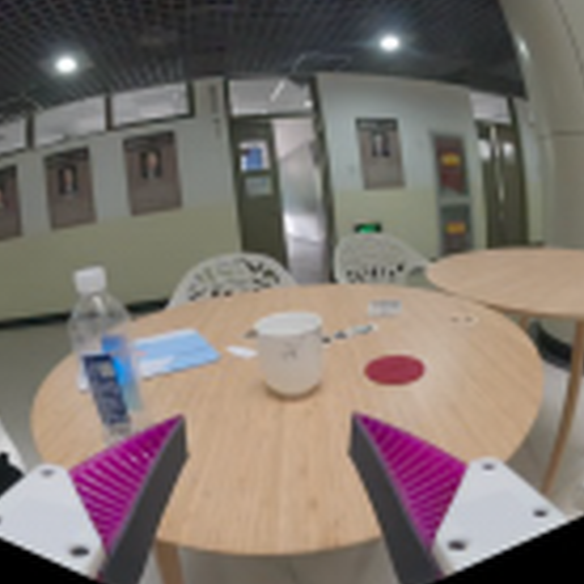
Input: The small red disc at (395, 366) or the round wooden table at (268, 446): which one is farther away from the camera?
Output: The small red disc.
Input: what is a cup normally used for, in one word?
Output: drinking
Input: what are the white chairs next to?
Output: the round wooden table
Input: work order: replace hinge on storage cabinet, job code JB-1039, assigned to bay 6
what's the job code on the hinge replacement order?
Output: JB-1039
Input: How far into the scene is the white cup at (294, 353), counting from the camera (metres)?
Output: Approx. 0.46 meters.
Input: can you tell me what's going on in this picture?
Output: a gripper with two magenta-padded fingers faces a round wooden table holding a few everyday items, with chairs, doors and framed pictures on the wall behind it.
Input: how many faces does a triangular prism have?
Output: five faces
